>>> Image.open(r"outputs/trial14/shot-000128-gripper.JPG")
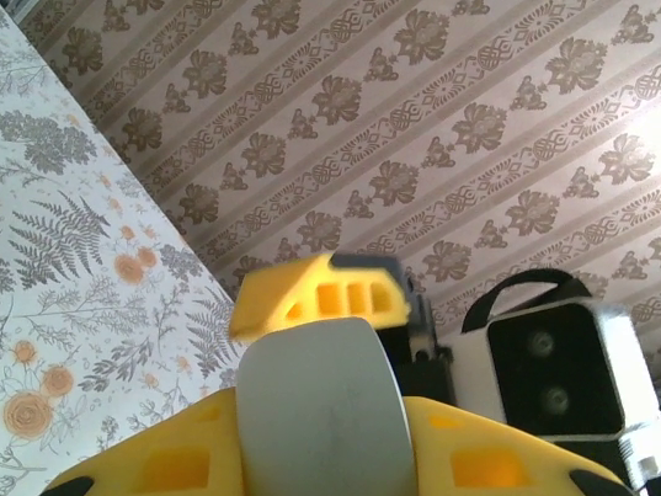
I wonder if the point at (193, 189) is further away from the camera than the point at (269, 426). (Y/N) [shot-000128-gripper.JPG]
Y.
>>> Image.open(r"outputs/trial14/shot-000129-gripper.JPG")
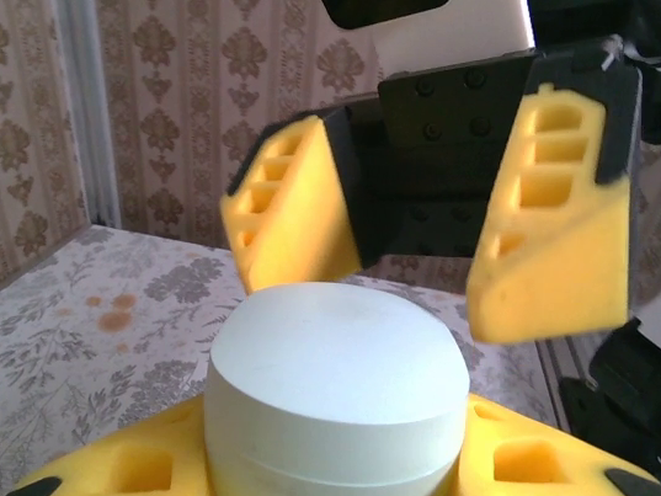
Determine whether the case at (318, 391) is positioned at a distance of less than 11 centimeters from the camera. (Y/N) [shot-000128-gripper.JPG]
Y.
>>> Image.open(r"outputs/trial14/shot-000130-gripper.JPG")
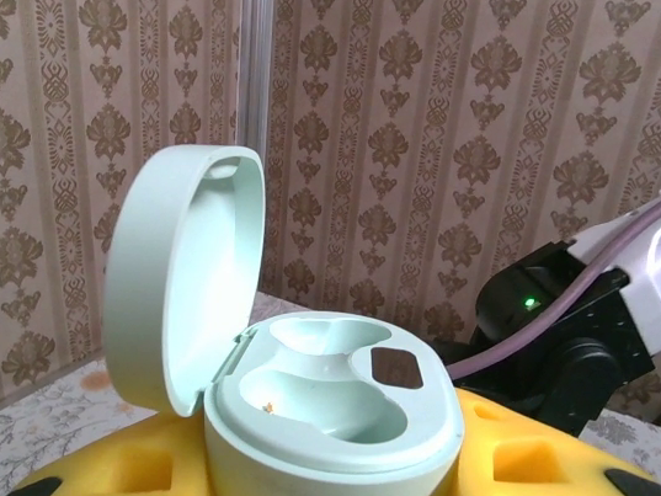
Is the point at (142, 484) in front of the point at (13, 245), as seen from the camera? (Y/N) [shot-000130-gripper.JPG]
Y.
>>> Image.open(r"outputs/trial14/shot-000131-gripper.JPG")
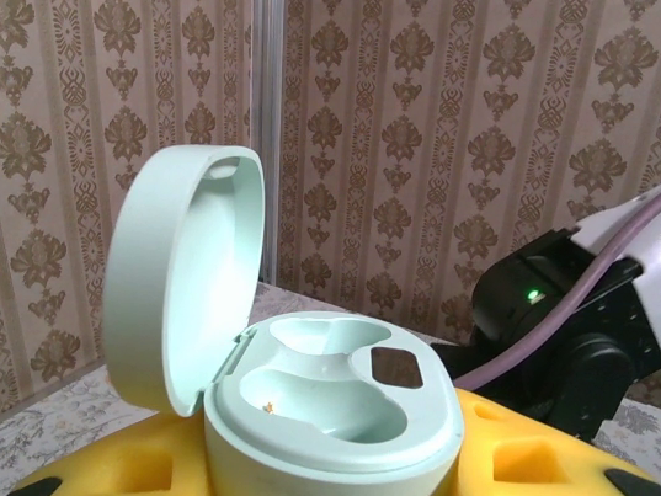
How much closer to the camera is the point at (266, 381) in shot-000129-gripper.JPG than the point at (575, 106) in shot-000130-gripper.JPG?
57.4 centimeters.
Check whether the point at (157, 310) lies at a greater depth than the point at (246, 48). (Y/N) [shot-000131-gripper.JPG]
N.
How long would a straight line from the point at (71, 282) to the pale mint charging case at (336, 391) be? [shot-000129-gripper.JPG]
69.4 centimeters.
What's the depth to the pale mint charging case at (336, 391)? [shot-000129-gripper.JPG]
5.9 centimeters.
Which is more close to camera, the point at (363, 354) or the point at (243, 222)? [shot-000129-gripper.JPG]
The point at (363, 354).
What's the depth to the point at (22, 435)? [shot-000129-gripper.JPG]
44.0 centimeters.
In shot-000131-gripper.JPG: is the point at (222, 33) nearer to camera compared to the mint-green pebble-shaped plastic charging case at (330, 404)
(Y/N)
N.
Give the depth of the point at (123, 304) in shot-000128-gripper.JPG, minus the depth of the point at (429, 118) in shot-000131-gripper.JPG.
-19.7 centimeters.
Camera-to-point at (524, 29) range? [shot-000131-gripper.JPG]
64.2 centimeters.
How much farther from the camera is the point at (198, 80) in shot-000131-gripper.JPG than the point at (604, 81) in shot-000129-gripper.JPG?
61.5 centimeters.
